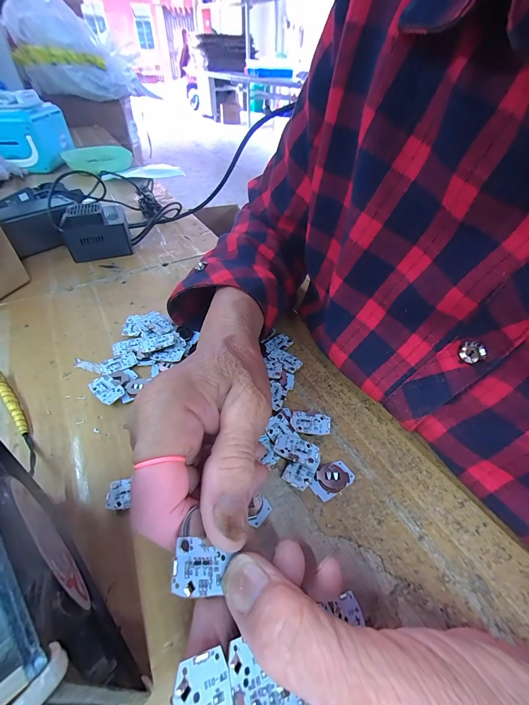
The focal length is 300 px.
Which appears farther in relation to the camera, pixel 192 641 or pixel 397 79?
pixel 397 79

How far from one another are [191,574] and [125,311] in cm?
28.0

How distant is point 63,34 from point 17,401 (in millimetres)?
1137

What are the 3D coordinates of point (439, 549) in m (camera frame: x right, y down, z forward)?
(0.102, 0.115, 0.174)

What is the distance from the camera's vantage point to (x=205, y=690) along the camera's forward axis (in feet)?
0.282

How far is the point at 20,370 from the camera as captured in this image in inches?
10.33

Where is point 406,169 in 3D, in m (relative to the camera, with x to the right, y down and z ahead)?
(0.083, -0.107, 0.174)

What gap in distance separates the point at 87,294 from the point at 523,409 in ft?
1.319

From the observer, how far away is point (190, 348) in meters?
0.281

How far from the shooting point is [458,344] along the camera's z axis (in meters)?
0.181

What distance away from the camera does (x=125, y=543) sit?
0.172 m

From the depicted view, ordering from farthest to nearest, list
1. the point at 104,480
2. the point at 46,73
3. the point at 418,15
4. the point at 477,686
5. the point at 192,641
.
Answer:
the point at 46,73 → the point at 104,480 → the point at 418,15 → the point at 192,641 → the point at 477,686

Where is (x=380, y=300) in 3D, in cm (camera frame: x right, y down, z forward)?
(8.3, -3.7, 21.2)

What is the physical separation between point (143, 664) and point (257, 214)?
33.9cm

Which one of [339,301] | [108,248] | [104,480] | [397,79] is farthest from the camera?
[108,248]

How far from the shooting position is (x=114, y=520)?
17.9 cm

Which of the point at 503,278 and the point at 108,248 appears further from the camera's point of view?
the point at 108,248

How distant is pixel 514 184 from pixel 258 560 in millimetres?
193

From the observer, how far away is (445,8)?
0.126 metres

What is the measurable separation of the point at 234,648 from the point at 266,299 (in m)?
0.205

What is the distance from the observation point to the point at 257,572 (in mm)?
109

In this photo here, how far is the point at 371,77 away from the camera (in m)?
0.167

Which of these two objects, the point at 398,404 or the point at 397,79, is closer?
the point at 397,79
